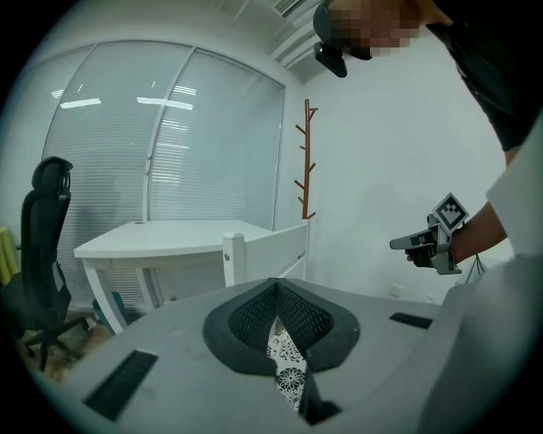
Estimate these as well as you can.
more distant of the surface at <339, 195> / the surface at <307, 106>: surface at <339, 195>
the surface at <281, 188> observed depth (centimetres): 131
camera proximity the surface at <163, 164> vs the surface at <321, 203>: surface at <163, 164>
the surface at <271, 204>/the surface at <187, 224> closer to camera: surface at <187, 224>
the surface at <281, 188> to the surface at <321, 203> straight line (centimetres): 43
